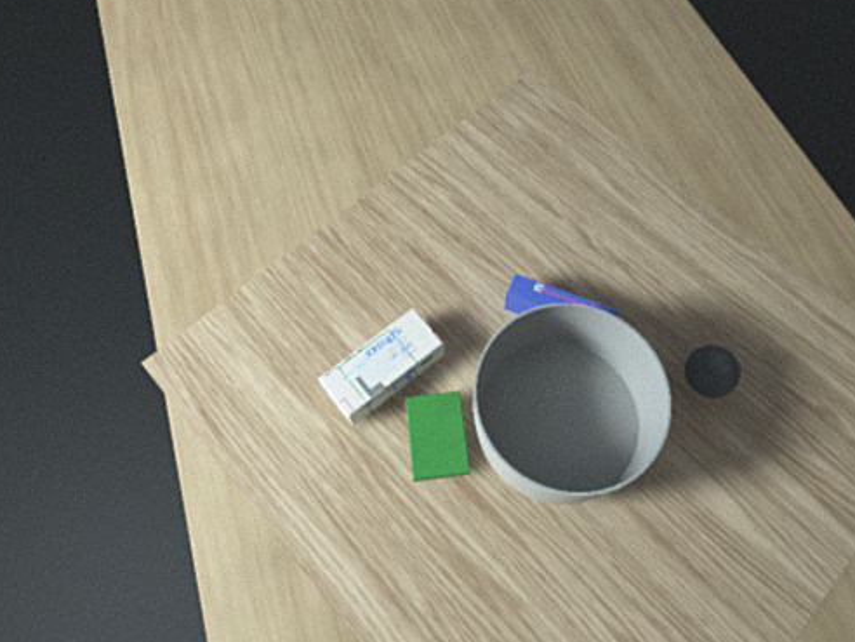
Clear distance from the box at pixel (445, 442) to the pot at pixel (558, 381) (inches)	0.4 inches
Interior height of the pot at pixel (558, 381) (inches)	2.5 inches
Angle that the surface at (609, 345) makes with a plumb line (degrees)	4°
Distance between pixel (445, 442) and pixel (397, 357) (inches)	2.8 inches
